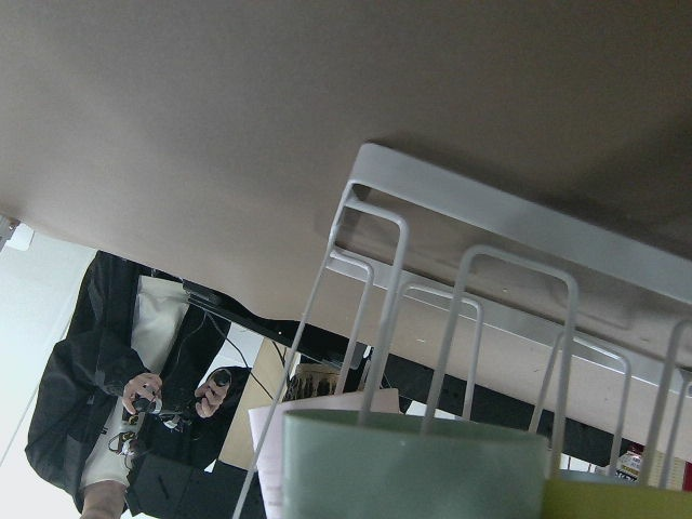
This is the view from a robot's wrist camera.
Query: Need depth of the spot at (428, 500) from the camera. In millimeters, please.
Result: 119 mm
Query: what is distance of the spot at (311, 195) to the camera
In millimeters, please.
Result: 222 mm
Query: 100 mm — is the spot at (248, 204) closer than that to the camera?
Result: no
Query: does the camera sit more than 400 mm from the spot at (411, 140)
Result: no
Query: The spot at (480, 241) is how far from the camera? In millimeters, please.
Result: 211 mm
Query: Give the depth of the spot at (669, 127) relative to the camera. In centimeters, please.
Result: 11.2 cm
